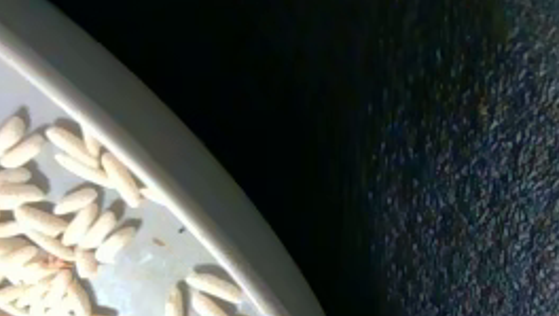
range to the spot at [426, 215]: 74 millimetres
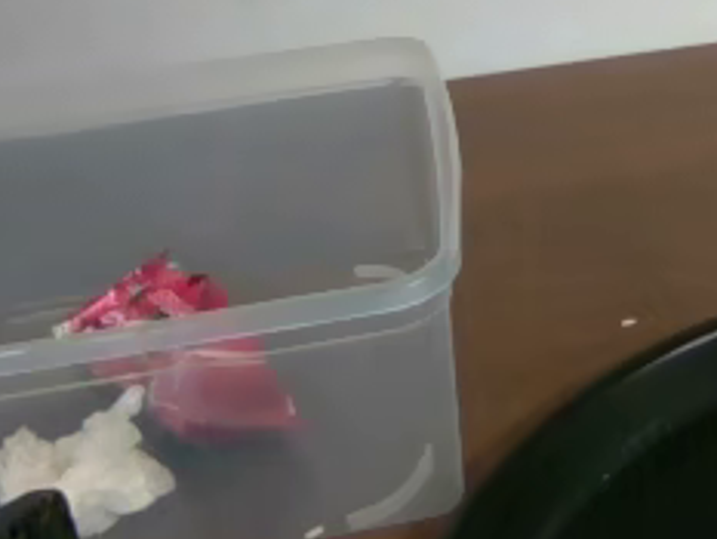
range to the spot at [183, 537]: 329 millimetres
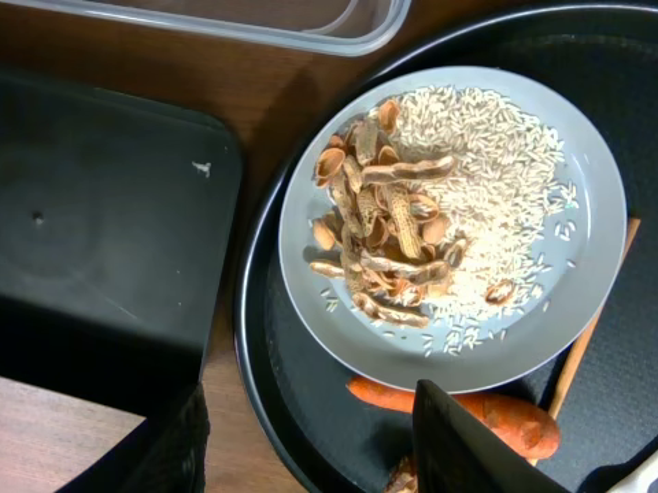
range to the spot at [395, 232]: 245 millimetres
